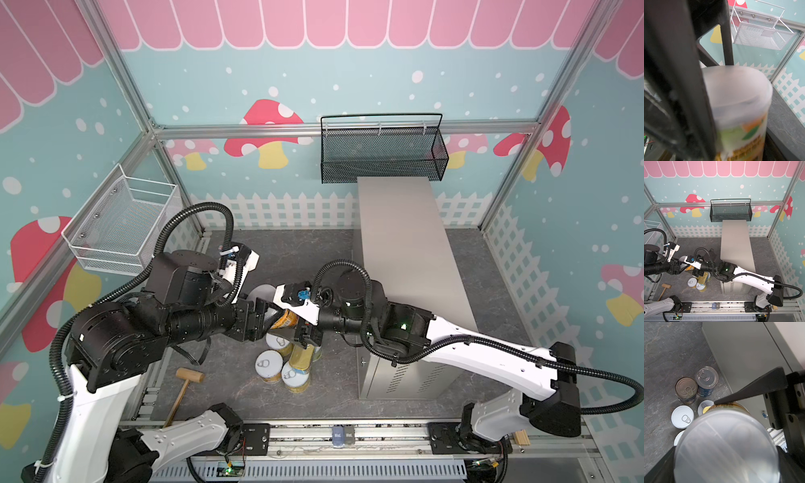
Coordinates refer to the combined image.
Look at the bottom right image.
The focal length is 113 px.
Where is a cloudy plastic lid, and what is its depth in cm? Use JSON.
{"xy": [726, 431], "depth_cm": 7.9}
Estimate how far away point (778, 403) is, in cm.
14.5
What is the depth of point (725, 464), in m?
0.079
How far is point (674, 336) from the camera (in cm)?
55.3
